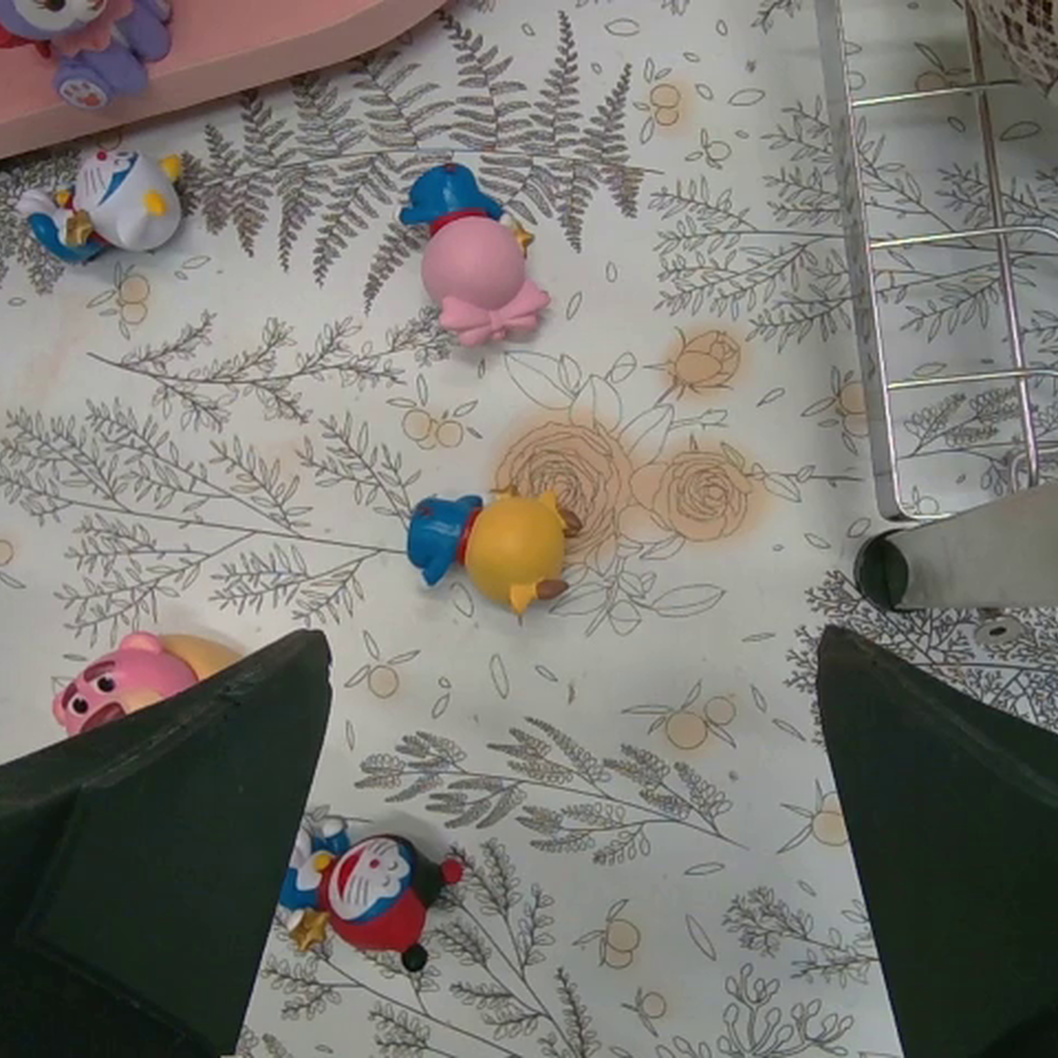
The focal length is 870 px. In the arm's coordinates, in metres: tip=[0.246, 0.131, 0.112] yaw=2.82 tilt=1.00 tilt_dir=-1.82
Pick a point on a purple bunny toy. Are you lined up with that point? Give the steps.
Purple bunny toy: pixel (102, 42)
Going straight down, the gripper lands at: (617, 648)
Gap right in the picture: about -0.134 m
Gap up in the picture: about 0.162 m
Picture right, in the arm's axes = (cos(yaw), sin(yaw)) = (cos(2.82), sin(2.82)) = (-0.949, 0.316)
Picture up, in the arm's axes = (-sin(yaw), cos(yaw)) = (-0.316, -0.949)
Move = gap right * picture right + gap up * picture up = -0.134 * (-0.949, 0.316) + 0.162 * (-0.316, -0.949) = (0.076, -0.196) m
Target = tip + move = (0.246, 0.131) + (0.076, -0.196) = (0.322, -0.065) m
Length of the move = sqrt(0.076^2 + (-0.196)^2) = 0.210 m
Lined up (within 0.02 m)? 0.210 >= 0.02, so no
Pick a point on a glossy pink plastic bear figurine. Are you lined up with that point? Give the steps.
Glossy pink plastic bear figurine: pixel (474, 258)
Going straight down, the gripper lands at: (617, 648)
Gap right in the picture: about -0.037 m
Gap up in the picture: about 0.107 m
Picture right, in the arm's axes = (cos(yaw), sin(yaw)) = (cos(2.82), sin(2.82)) = (-0.949, 0.316)
Picture up, in the arm's axes = (-sin(yaw), cos(yaw)) = (-0.316, -0.949)
Move = gap right * picture right + gap up * picture up = -0.037 * (-0.949, 0.316) + 0.107 * (-0.316, -0.949) = (0.001, -0.113) m
Target = tip + move = (0.246, 0.131) + (0.001, -0.113) = (0.247, 0.018) m
Length of the move = sqrt(0.001^2 + (-0.113)^2) = 0.113 m
Lined up (within 0.02 m)? 0.113 >= 0.02, so no
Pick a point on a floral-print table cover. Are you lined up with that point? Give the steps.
Floral-print table cover: pixel (186, 439)
Going straight down, the gripper lands at: (617, 648)
Gap right in the picture: about -0.134 m
Gap up in the picture: about 0.064 m
Picture right, in the arm's axes = (cos(yaw), sin(yaw)) = (cos(2.82), sin(2.82)) = (-0.949, 0.316)
Picture up, in the arm's axes = (-sin(yaw), cos(yaw)) = (-0.316, -0.949)
Move = gap right * picture right + gap up * picture up = -0.134 * (-0.949, 0.316) + 0.064 * (-0.316, -0.949) = (0.107, -0.103) m
Target = tip + move = (0.246, 0.131) + (0.107, -0.103) = (0.353, 0.028) m
Length of the move = sqrt(0.107^2 + (-0.103)^2) = 0.149 m
Lined up (within 0.02 m)? 0.149 >= 0.02, so no
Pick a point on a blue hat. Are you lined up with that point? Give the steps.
Blue hat: pixel (444, 188)
Going straight down, the gripper lands at: (617, 648)
Gap right in the picture: about -0.046 m
Gap up in the picture: about 0.130 m
Picture right, in the arm's axes = (cos(yaw), sin(yaw)) = (cos(2.82), sin(2.82)) = (-0.949, 0.316)
Picture up, in the arm's axes = (-sin(yaw), cos(yaw)) = (-0.316, -0.949)
Move = gap right * picture right + gap up * picture up = -0.046 * (-0.949, 0.316) + 0.130 * (-0.316, -0.949) = (0.003, -0.138) m
Target = tip + move = (0.246, 0.131) + (0.003, -0.138) = (0.249, -0.007) m
Length of the move = sqrt(0.003^2 + (-0.138)^2) = 0.138 m
Lined up (within 0.02 m)? 0.138 >= 0.02, so no
